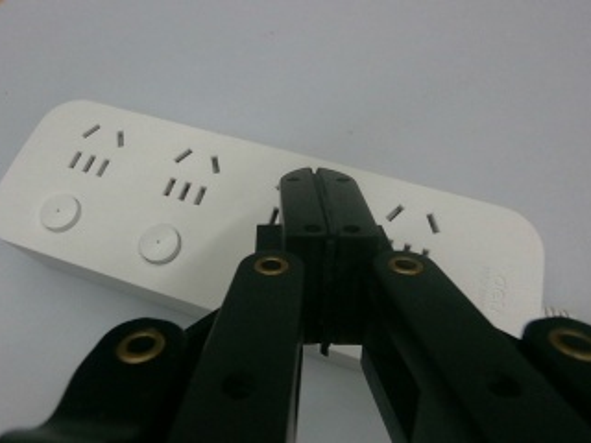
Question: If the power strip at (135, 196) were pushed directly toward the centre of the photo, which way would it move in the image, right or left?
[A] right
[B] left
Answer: A

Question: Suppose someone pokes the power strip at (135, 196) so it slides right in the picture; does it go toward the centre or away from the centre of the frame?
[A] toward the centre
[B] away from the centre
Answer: A

